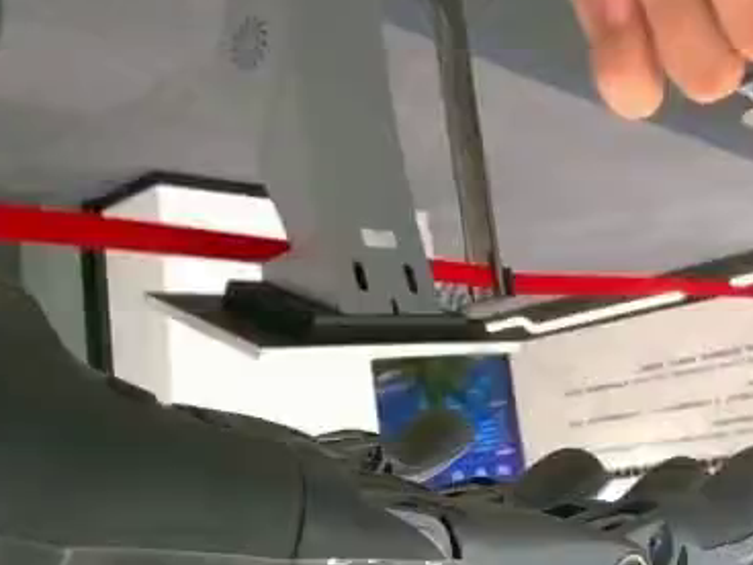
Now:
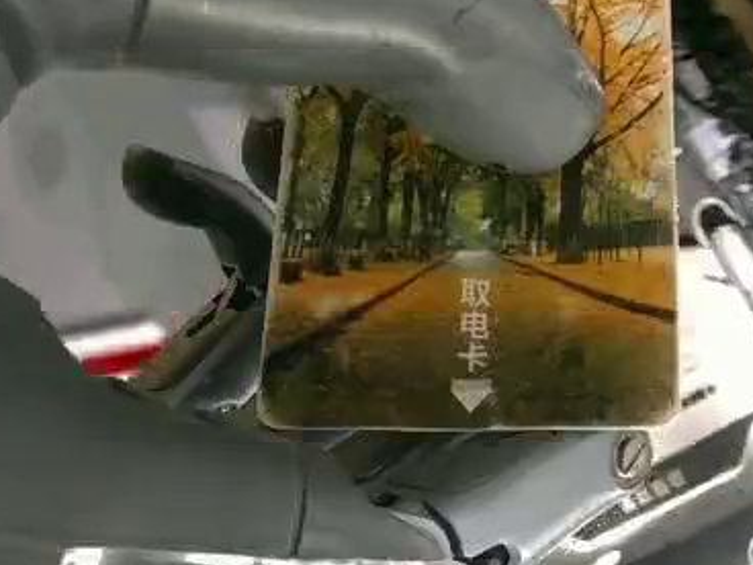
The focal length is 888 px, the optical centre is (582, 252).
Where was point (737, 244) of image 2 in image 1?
out of view
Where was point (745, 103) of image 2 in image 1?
out of view
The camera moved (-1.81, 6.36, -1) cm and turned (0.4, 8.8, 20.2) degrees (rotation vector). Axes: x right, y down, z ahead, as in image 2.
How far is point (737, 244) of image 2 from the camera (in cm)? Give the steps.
Same point in image 1: out of view, so can't triangulate
Depth by eye ≈ 196.1 cm
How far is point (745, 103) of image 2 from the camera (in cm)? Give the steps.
Same point in image 1: out of view, so can't triangulate
Depth by eye ≈ 196.8 cm
